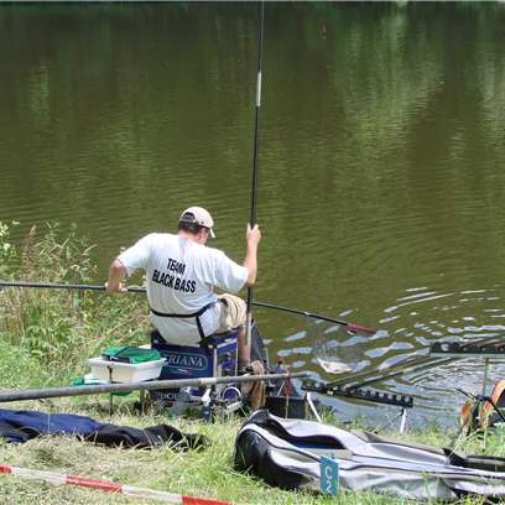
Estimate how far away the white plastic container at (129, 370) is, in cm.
1025.0
